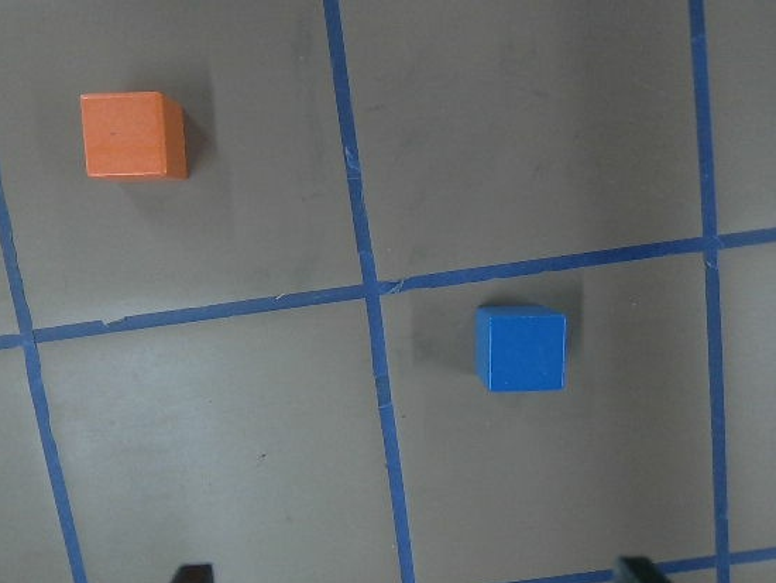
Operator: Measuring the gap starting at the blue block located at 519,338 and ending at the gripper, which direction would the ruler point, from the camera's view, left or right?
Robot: Left.
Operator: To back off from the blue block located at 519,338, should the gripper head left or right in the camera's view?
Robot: Left.
